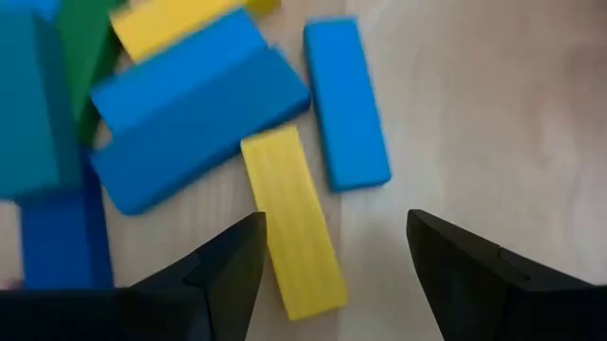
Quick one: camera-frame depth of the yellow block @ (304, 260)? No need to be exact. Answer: 12 centimetres
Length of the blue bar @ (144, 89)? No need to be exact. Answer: 7 centimetres
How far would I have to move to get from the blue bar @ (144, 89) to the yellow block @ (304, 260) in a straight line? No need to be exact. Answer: 10 centimetres
